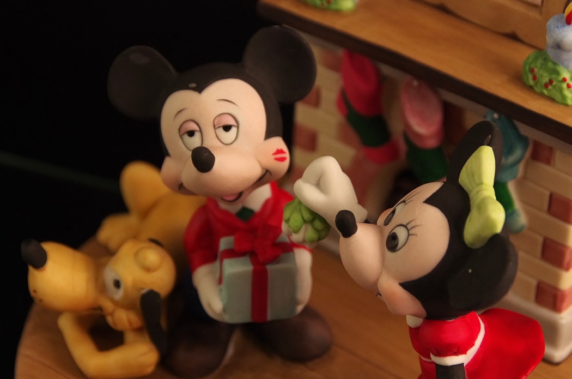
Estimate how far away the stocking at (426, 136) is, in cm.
55.2
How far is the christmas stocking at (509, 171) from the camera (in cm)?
54.5
